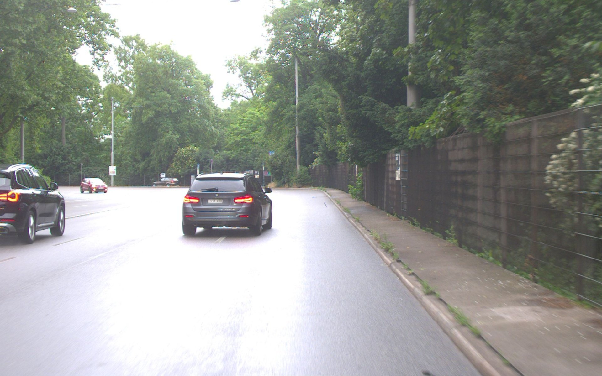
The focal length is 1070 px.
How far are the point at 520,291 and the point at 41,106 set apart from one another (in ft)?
233

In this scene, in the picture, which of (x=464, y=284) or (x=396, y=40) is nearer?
(x=464, y=284)

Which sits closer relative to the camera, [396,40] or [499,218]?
[499,218]

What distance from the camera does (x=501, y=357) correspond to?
8.22 meters

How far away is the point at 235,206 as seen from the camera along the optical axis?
23.5 metres

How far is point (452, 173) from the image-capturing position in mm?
20439

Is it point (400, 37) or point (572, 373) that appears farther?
point (400, 37)

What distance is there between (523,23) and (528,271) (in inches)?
144

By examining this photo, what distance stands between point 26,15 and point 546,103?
53895 mm

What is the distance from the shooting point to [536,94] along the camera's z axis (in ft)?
55.1

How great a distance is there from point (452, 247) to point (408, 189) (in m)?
11.0

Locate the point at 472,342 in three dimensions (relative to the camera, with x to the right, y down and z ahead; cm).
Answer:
(144, 130, 888)

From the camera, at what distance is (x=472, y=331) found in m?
9.45

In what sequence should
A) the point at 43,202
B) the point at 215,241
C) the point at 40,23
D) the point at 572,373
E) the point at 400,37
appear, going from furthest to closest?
1. the point at 40,23
2. the point at 400,37
3. the point at 215,241
4. the point at 43,202
5. the point at 572,373

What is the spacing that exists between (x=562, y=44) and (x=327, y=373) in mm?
8678

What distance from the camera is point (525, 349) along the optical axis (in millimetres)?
8233

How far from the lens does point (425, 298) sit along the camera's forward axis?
12.3 metres

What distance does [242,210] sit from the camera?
23.4 m

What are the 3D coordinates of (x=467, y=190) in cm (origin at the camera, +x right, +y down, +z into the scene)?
(292, 11, 1865)

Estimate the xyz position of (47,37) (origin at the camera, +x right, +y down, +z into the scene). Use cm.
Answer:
(-1594, -925, 6815)

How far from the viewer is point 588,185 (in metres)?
10.5

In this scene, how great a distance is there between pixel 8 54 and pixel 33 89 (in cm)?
308

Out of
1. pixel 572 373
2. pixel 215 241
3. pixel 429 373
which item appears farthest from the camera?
pixel 215 241
